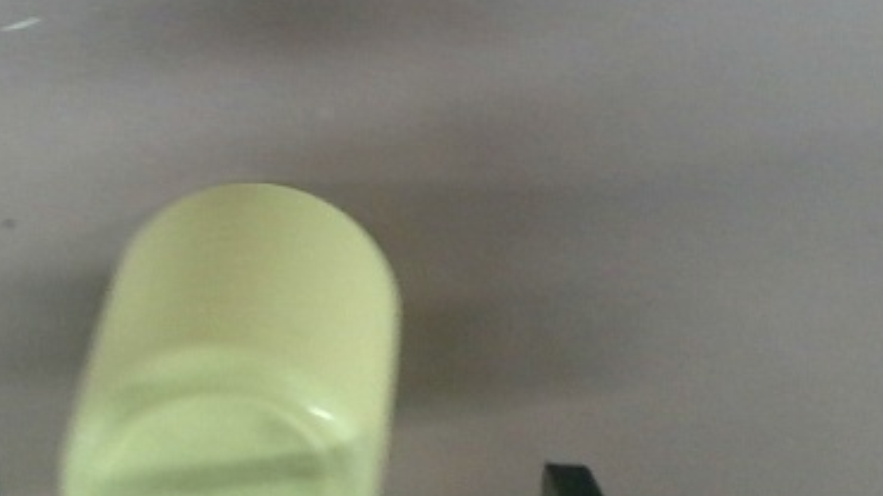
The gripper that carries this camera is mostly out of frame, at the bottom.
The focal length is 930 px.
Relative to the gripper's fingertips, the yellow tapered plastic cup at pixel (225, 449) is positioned 9 millimetres to the left, 8 millimetres up and 2 millimetres back.
